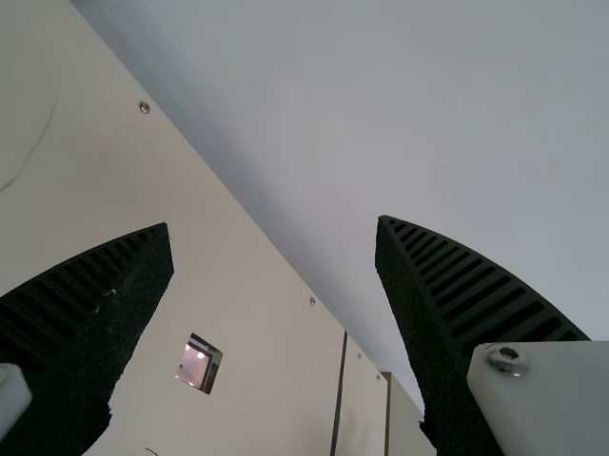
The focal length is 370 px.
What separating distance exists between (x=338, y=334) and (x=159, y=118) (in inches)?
21.31

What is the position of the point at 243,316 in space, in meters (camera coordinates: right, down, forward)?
(-0.085, 0.131, 0.511)

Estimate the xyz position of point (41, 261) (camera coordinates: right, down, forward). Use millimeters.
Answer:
(-215, 32, 300)

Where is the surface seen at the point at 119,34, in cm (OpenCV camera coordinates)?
(-21.0, -21.3, 41.6)

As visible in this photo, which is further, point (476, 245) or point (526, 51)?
point (476, 245)

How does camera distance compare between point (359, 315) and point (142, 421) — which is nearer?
point (142, 421)

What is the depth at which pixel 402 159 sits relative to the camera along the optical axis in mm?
496

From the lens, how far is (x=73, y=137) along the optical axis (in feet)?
1.11

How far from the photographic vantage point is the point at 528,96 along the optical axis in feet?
1.34

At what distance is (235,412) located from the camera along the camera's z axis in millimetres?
467

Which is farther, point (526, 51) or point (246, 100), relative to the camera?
point (246, 100)

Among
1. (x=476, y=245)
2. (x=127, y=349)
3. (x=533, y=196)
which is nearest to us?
(x=127, y=349)

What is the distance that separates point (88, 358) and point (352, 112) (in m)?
0.42

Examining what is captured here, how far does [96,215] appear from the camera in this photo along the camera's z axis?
13.70 inches

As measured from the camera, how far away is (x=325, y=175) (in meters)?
0.54

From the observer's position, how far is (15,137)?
297mm

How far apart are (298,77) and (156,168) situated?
194 mm

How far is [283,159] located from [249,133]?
0.193ft

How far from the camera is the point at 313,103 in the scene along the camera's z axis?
454mm

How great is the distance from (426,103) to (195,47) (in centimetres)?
27.4

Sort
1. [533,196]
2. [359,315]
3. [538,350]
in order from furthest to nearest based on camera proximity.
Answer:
[359,315], [533,196], [538,350]

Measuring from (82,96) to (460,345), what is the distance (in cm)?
39.7

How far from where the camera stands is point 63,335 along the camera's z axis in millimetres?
77
